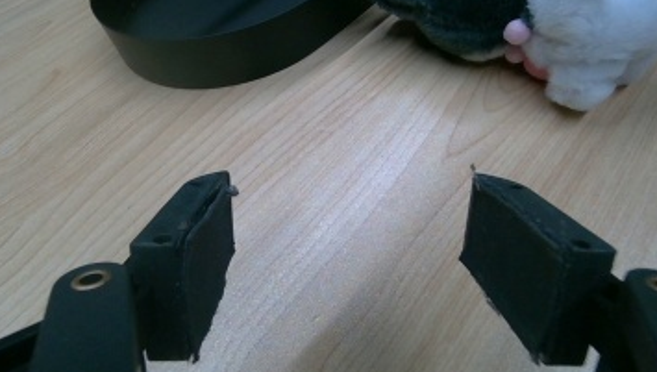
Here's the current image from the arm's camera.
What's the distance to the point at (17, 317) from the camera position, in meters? 0.15 m
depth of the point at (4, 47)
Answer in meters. 0.26 m
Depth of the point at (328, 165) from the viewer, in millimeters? 172 mm
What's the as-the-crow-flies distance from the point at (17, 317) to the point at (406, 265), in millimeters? 147 mm
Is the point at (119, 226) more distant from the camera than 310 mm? no
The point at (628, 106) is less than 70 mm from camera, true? no
